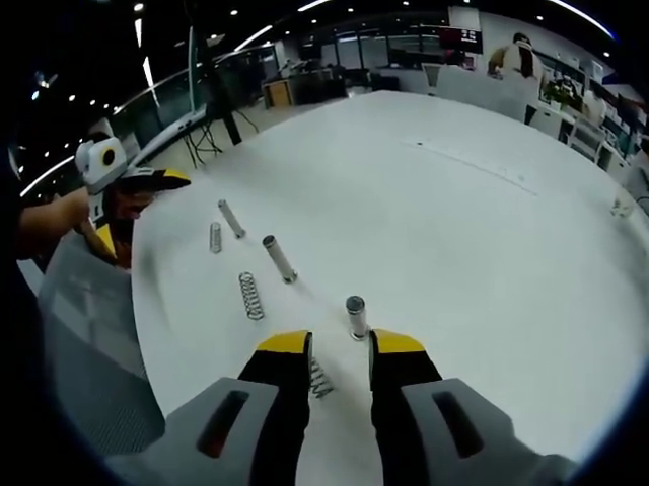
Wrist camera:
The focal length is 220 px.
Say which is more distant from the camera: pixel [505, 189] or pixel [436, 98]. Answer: pixel [436, 98]
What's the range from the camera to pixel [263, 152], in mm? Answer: 488
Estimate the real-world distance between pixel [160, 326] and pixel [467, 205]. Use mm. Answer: 435
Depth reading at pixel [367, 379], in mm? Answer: 137
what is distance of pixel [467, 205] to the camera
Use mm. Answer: 250
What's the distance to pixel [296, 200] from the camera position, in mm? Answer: 310
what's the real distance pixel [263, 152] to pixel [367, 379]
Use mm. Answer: 519
